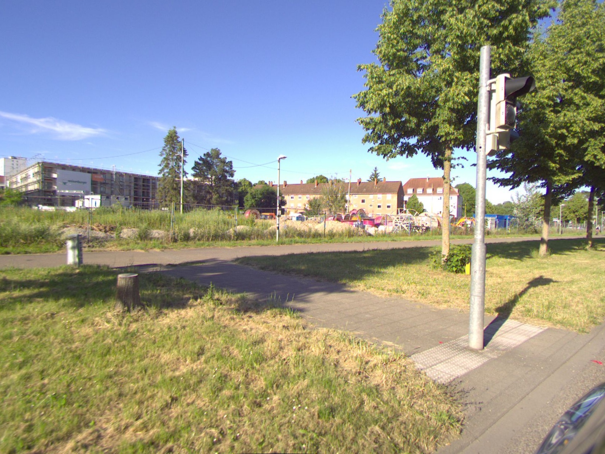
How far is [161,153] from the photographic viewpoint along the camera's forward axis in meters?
75.9

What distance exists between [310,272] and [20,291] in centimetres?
623

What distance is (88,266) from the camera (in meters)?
8.75

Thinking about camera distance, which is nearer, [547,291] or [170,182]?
[547,291]

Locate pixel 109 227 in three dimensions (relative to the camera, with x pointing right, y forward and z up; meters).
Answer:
(-10.04, 18.84, -0.03)

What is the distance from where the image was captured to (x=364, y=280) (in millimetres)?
8814

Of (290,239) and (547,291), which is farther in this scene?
(290,239)

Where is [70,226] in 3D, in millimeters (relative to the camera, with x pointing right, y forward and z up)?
(-9988, 15509, 14)

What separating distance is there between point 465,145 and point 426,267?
154 inches

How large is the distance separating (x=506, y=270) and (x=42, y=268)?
43.4 feet

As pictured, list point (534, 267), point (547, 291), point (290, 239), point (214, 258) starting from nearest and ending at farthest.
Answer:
point (547, 291) → point (214, 258) → point (534, 267) → point (290, 239)

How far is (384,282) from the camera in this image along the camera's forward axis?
8.73 metres

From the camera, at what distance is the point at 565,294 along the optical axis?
299 inches

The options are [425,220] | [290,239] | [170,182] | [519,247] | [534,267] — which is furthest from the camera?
[170,182]

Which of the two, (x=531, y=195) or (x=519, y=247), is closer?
(x=519, y=247)

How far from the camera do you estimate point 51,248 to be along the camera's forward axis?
12.5m

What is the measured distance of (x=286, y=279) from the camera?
878cm

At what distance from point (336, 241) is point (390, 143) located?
417 inches

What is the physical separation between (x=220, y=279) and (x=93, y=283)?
260 centimetres

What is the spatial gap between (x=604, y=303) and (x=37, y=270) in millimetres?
11378

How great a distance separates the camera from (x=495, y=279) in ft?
33.1

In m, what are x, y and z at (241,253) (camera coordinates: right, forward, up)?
(-2.40, 14.65, -0.99)

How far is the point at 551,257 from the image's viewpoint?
18195 millimetres
